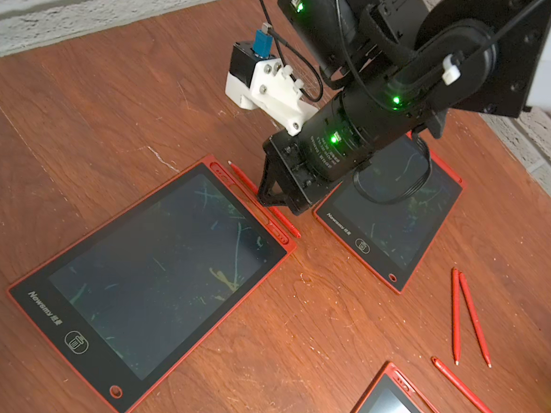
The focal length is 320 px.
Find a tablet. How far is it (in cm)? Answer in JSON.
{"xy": [124, 301], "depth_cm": 29.3}
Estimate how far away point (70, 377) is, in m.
0.264
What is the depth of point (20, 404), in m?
0.249
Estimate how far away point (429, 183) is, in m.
0.457
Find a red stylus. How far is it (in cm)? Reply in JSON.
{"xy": [464, 285], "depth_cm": 41.5}
